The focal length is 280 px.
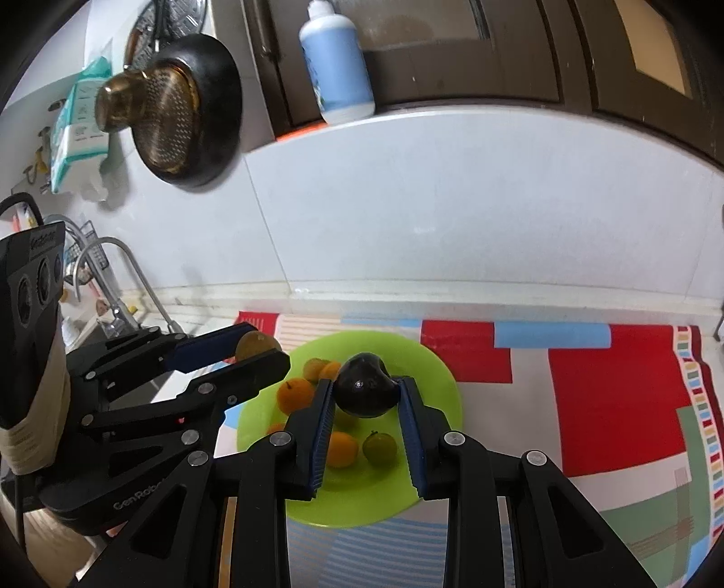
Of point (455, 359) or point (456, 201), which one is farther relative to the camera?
point (455, 359)

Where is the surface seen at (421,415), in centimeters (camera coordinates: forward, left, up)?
(9.2, -2.0, -3.7)

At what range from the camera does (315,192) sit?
28.2 cm

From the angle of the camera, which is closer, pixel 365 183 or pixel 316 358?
pixel 365 183

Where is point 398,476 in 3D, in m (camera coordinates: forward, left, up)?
(0.193, -0.026, -0.132)

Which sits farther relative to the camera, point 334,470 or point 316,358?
point 316,358

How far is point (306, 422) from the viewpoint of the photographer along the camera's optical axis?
9.0 cm

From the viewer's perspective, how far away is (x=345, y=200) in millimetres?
280

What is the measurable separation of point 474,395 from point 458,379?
0.026 m

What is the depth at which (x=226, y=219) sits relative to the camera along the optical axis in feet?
1.110

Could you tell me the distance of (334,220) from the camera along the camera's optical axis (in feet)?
0.980

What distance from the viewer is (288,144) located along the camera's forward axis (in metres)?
0.251

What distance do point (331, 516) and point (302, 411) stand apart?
0.140 m

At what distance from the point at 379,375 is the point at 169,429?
90mm

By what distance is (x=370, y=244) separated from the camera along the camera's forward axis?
0.307 metres

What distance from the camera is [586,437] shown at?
17.7 centimetres

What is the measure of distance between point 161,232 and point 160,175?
0.157 m
